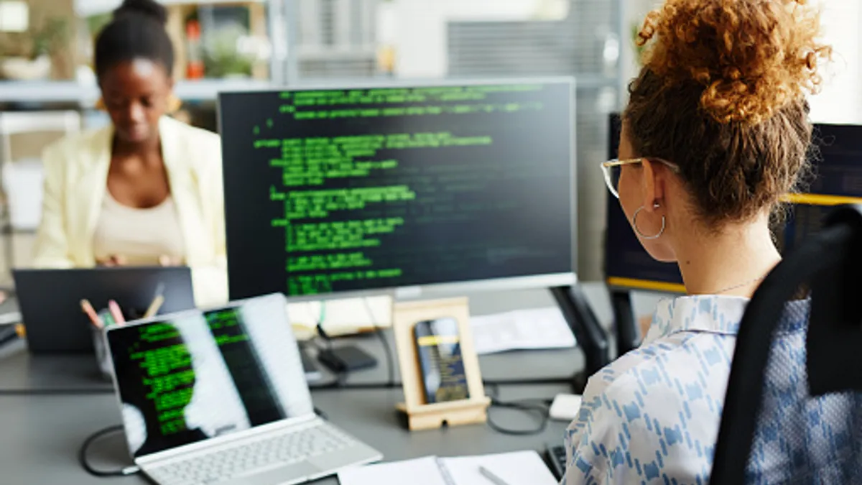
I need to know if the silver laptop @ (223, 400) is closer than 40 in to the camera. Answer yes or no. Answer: no
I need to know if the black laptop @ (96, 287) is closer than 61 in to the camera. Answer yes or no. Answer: no
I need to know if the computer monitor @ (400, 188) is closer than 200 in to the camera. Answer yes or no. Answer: yes
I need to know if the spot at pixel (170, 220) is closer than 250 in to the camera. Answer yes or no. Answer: yes
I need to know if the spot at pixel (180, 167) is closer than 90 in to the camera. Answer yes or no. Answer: no
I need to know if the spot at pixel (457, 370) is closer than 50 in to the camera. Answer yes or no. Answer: no
